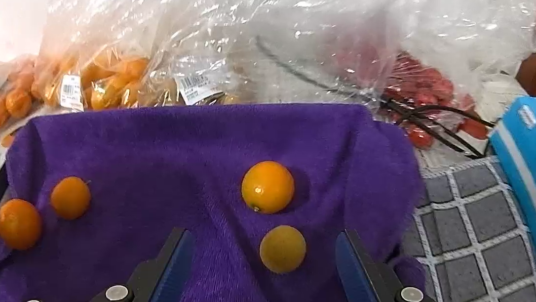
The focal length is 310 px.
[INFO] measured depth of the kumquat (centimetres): 16.5
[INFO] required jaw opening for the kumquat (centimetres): 2.7
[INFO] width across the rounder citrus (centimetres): 3.5
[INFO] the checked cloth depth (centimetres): 18.2
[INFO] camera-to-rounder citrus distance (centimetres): 18.9
